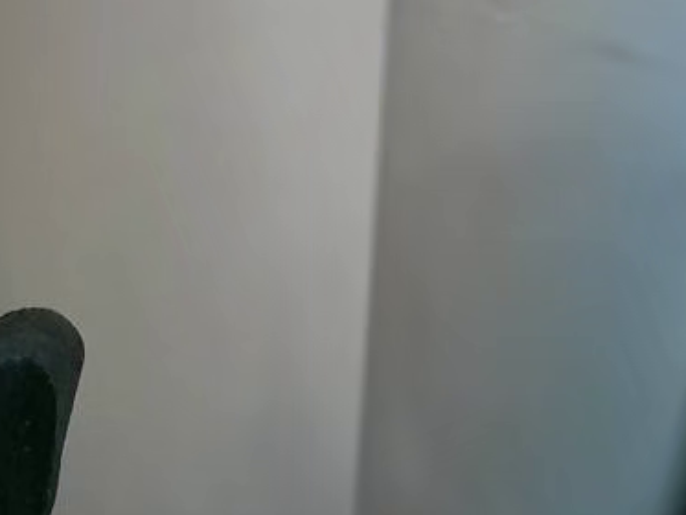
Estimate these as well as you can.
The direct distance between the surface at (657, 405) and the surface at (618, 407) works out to 0.5 centimetres.
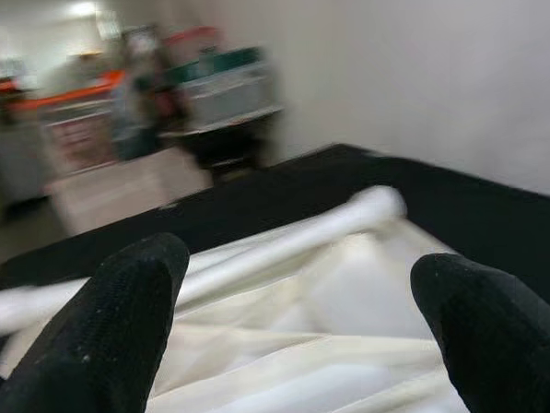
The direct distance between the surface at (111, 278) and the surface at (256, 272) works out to 40.1 centimetres.
